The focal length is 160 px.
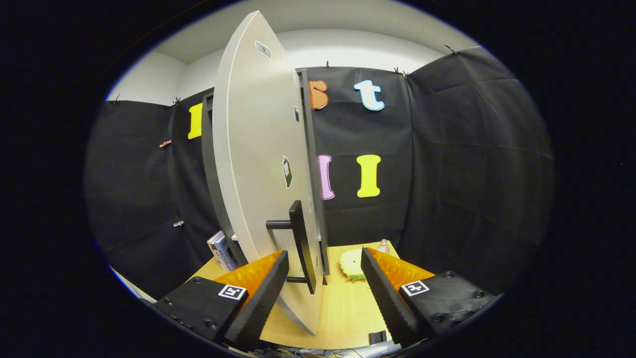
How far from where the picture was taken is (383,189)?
3.059 ft

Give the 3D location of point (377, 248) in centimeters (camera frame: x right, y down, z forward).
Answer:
(22.2, 28.9, 57.7)

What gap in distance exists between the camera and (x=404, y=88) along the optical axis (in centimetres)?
76.5

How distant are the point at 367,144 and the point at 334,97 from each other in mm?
367

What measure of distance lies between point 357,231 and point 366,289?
49.5cm

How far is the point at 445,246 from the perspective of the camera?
0.635 meters

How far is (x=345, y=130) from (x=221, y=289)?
0.901 m

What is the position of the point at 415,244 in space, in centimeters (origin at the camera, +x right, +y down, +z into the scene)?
(62.2, 45.5, 89.4)

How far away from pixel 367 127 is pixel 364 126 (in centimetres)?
2.2

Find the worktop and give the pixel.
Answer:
(343, 308)

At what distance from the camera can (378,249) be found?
570 millimetres

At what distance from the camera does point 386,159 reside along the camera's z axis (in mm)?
888

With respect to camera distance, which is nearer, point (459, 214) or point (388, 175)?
point (459, 214)

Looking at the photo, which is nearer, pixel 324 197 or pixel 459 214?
pixel 459 214

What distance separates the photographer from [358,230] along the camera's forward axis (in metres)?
0.998

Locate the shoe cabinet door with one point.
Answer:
(258, 164)

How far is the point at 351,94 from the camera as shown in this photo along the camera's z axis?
0.783m

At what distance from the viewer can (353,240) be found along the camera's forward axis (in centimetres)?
101.5

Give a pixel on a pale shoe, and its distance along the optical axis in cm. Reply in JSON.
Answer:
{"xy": [352, 263], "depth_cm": 60.3}
